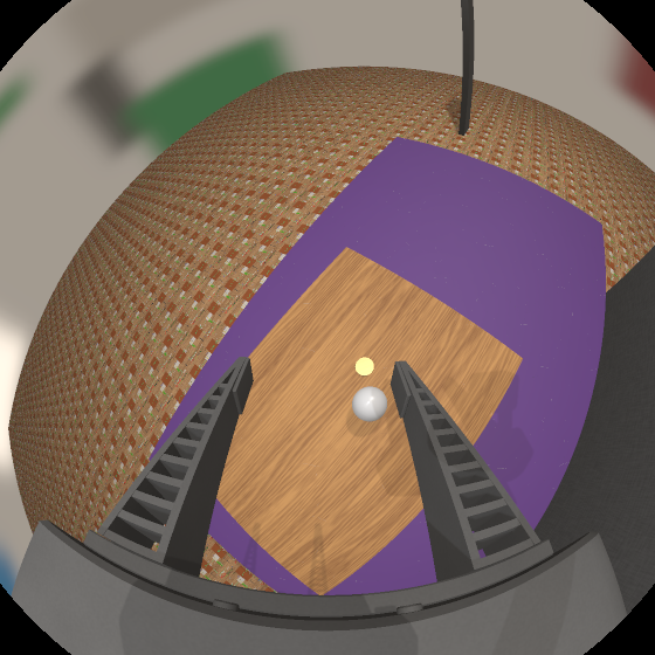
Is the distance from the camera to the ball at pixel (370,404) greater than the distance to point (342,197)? no
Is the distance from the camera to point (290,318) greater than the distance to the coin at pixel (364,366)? yes
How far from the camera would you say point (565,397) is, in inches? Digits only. 9.9
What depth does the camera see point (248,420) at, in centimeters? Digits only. 34.5
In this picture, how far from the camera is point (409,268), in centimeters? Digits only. 38.1
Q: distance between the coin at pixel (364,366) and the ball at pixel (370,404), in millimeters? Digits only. 68
